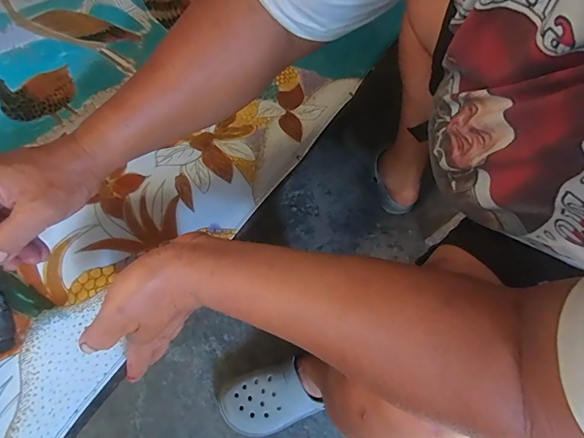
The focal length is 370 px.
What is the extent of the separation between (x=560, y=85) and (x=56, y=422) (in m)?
0.45

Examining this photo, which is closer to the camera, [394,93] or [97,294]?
[97,294]

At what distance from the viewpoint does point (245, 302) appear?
251 mm

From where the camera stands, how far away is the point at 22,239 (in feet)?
0.96

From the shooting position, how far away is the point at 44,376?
0.33 m

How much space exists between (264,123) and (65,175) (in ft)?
1.16

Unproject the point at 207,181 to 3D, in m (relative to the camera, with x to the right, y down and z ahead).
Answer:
(-0.118, -0.050, 0.505)

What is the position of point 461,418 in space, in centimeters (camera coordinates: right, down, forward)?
(9.7, 11.5, 20.9)

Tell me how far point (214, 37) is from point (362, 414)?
35.3 cm

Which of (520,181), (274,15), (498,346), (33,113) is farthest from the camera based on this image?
(33,113)

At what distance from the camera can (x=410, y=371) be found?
0.22 meters

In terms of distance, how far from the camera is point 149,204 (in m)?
0.46

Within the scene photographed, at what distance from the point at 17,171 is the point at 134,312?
0.490 feet

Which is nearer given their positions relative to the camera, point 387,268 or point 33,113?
point 387,268

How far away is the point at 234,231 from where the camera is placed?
477 millimetres

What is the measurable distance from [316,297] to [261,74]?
0.24m

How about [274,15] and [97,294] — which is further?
[97,294]

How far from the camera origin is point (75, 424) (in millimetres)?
311

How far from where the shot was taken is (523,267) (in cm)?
43.3

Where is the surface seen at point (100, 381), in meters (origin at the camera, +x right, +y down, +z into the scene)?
(-0.184, 0.156, 0.336)

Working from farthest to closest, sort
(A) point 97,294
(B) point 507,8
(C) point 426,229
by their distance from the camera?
(C) point 426,229
(A) point 97,294
(B) point 507,8

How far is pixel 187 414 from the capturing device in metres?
0.68

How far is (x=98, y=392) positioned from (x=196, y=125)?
0.27 m
